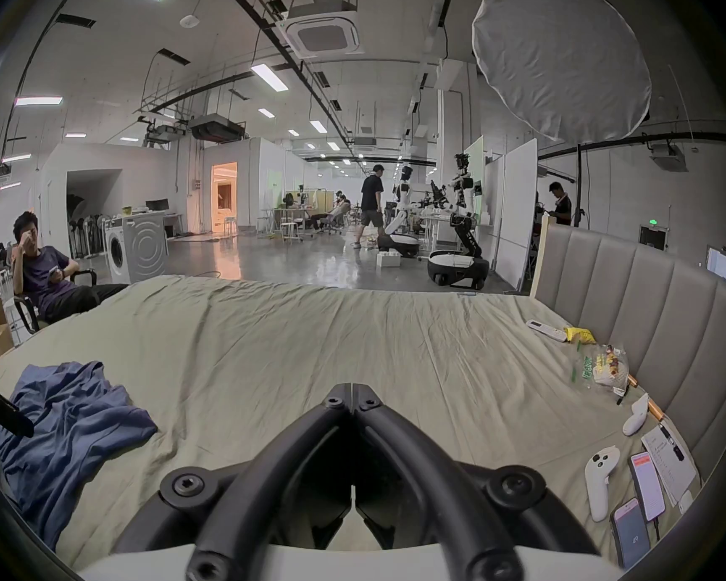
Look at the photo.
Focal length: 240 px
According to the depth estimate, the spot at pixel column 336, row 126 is 21.0 feet from the camera.
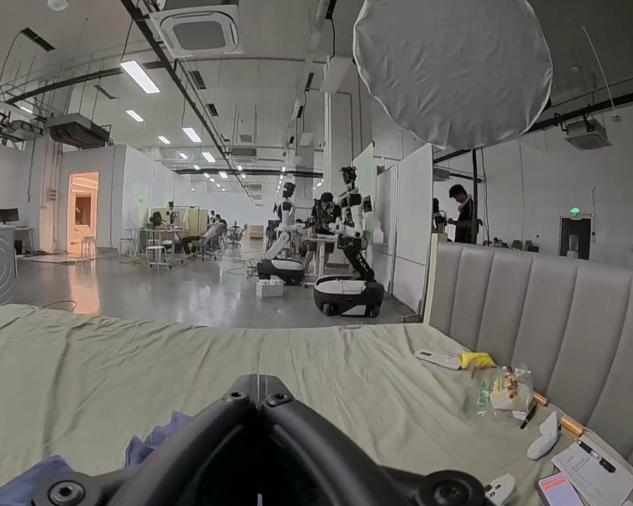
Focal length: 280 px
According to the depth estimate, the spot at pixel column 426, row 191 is 8.9 feet from the camera.
